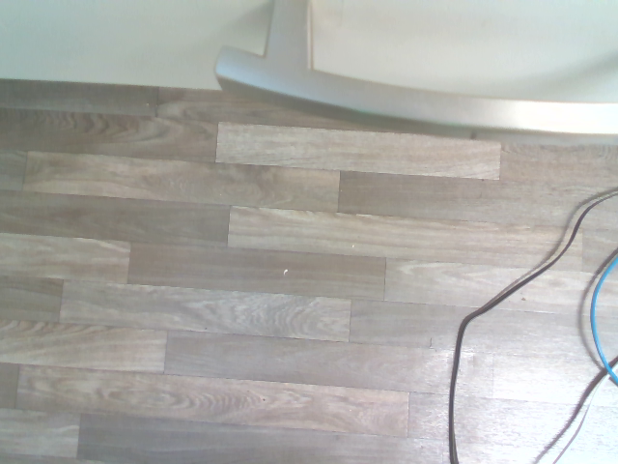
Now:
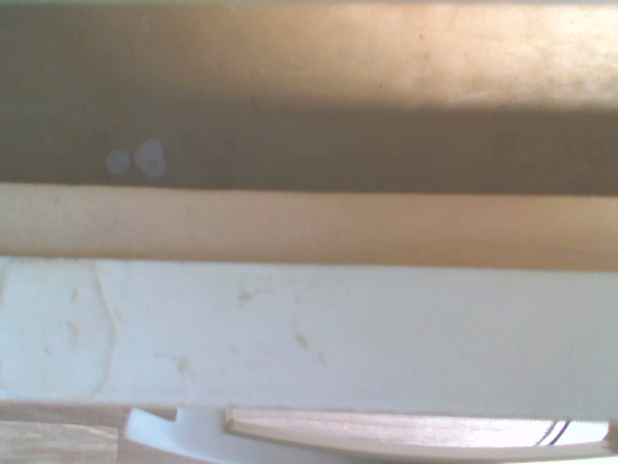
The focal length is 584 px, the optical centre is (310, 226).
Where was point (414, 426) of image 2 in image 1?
[420, 246]
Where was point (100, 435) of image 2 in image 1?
[112, 249]
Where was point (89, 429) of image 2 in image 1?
[101, 243]
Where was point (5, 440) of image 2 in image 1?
[15, 253]
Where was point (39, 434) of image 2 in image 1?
[50, 247]
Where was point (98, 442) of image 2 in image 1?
[109, 255]
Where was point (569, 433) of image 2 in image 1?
[571, 253]
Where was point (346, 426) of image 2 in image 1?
[353, 245]
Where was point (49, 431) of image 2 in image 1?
[61, 244]
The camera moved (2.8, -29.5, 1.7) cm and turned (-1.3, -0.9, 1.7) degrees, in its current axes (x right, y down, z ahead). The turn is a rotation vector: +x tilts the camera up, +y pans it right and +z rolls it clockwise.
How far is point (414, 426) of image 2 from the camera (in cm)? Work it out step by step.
Match in image 1: (420, 246)
Lens distortion: small
Corrected for the turn = (420, 246) rotated by (1.3, 0.9, -1.7) degrees = (430, 229)
Parallax in y = 229 - 426 = -197 px
Pixels from centre = 229 - 226 = 3 px
Depth = (focal length * move down - pixels from centre * move ahead) / parallax = (584 * (-29.5) - 3 * 1.7) / (-197) = (-17228 - 5.1) / (-197) = -17233.1 / (-197) = 87.5 cm
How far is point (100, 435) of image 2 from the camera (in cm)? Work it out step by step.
Match in image 1: (112, 249)
Lens distortion: small
Corrected for the turn = (112, 249) rotated by (1.3, 0.9, -1.7) degrees = (123, 241)
Parallax in y = 241 - 435 = -194 px
Pixels from centre = 241 - 226 = 15 px
Depth = (focal length * move down - pixels from centre * move ahead) / parallax = (584 * (-29.5) - 15 * 1.7) / (-194) = (-17228 - 25.5) / (-194) = -17253.5 / (-194) = 88.9 cm
